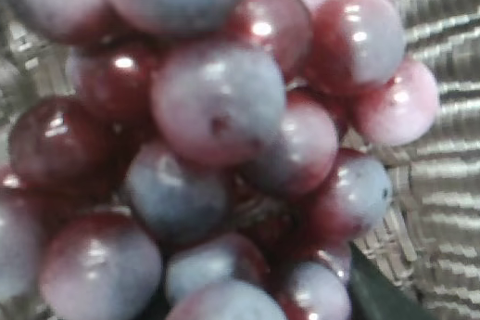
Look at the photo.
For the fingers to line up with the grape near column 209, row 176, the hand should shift 0.01 meters to the left.
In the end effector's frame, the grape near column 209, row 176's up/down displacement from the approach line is 0.04 meters up.
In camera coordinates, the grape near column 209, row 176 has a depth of 0.08 meters.
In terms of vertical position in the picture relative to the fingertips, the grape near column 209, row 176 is further up.
